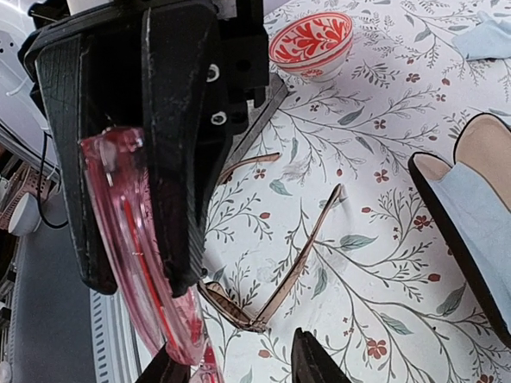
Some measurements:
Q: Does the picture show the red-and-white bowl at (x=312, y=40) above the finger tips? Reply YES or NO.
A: YES.
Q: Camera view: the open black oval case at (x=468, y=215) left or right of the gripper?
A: right
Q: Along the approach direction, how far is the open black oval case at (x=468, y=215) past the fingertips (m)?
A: 0.080
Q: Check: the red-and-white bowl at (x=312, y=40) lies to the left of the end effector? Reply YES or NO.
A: NO.
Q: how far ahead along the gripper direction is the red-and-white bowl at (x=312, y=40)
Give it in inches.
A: 13.8
